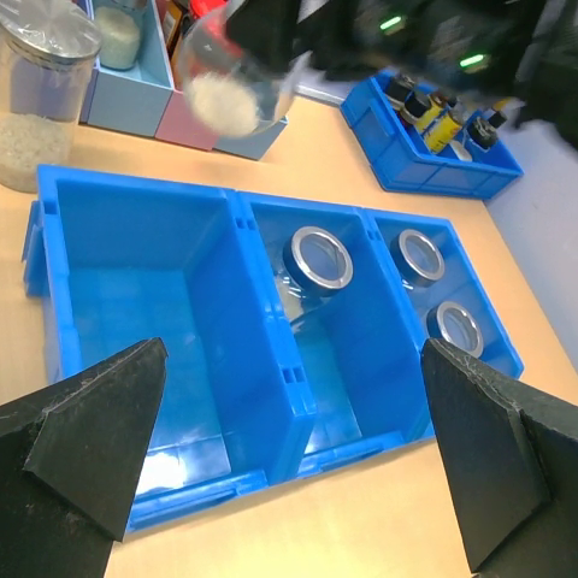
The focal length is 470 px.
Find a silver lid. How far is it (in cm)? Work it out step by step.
Position in the image: (49, 30)
Endpoints: (5, 32), (99, 32)
Size in the image = 99 - 5 = 94 px
Physical size ≈ 6.4 cm
Distance from the camera = focal length * physical size / size in the image = 470 * 6.4 / 94 = 32.0 cm
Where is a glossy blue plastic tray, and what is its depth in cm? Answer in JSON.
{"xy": [406, 167], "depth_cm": 72.3}
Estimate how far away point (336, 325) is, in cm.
51.8
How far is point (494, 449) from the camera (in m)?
0.096
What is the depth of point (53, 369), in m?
0.319
